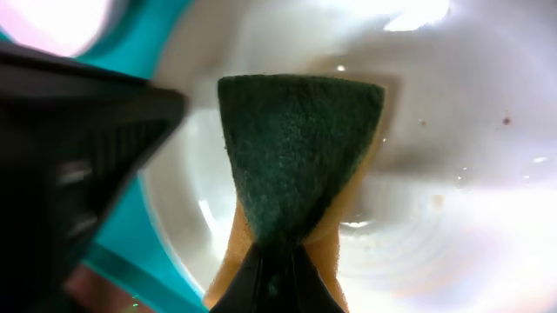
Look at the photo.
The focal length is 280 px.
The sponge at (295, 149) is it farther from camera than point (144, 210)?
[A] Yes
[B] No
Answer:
B
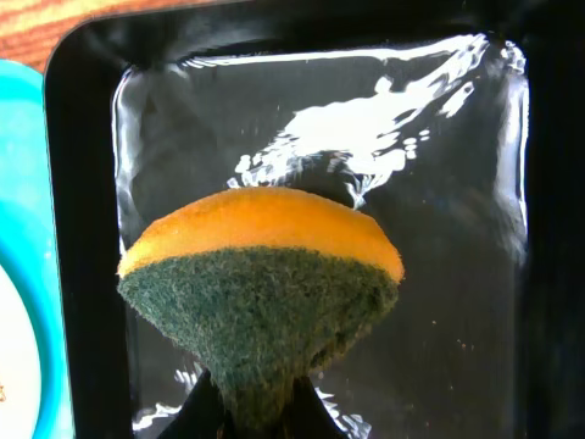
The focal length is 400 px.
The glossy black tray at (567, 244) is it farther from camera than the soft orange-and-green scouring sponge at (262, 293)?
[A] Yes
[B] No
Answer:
A
